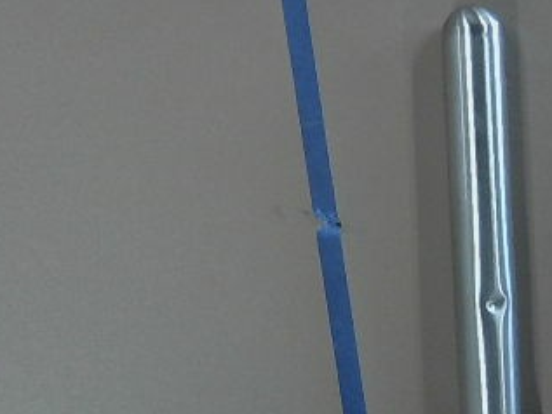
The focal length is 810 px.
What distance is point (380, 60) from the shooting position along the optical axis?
1.082ft

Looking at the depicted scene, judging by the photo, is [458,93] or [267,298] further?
[267,298]

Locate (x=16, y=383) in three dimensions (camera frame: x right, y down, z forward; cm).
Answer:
(-10.8, 7.3, 35.1)

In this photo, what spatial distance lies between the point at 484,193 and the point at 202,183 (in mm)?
115

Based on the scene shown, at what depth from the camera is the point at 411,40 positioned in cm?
32.8

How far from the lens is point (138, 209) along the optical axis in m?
0.339

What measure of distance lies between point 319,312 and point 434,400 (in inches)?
2.50

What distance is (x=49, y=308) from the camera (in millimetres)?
346

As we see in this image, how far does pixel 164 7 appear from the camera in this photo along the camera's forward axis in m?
0.326

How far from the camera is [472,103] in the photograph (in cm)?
31.9

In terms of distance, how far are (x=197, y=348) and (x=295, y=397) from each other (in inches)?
1.83

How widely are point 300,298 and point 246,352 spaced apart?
0.106ft

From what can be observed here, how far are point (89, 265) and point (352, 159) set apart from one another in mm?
118

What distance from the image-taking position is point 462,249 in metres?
0.329

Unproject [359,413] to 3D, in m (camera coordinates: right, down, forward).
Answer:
(0.036, 0.088, 0.354)

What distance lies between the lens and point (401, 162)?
337mm

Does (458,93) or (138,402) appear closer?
(458,93)

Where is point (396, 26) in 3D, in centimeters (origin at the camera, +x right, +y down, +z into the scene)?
(4.9, -7.4, 32.7)

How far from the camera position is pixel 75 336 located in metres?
0.348

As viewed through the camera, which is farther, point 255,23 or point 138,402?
point 138,402

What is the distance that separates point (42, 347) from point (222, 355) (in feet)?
0.245
